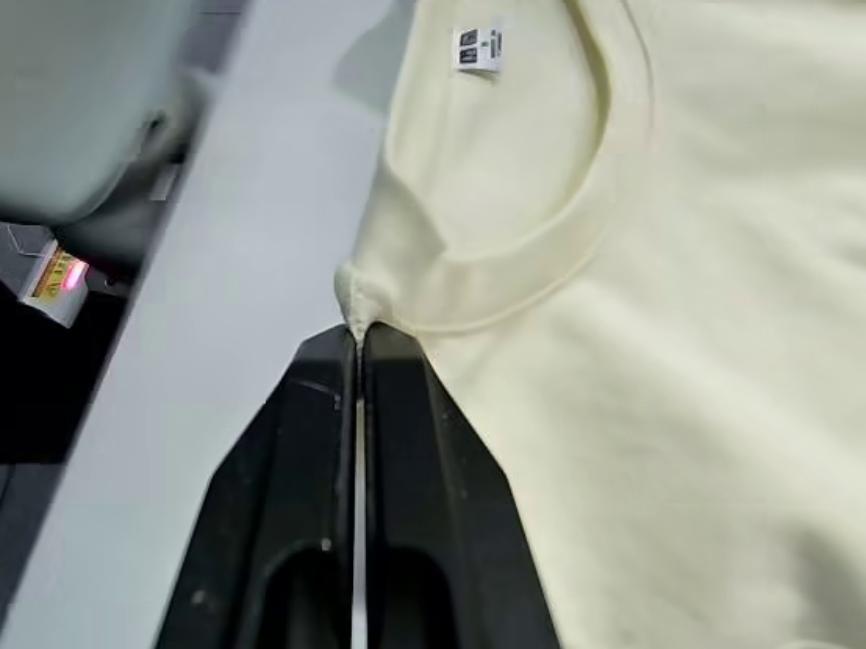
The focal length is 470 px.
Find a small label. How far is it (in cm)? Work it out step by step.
Location: (479, 44)
Edges: (454, 50), (500, 50)
Apparent size = 500 - 454 = 46 px
Physical size ≈ 1.5 cm
Depth = focal length × physical size / apparent size = 470 × 1.5 / 46 = 15.3 cm
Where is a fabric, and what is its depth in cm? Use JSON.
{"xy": [613, 232], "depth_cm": 12.8}
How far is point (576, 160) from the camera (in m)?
0.135
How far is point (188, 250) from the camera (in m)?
0.174
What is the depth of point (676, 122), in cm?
13.8
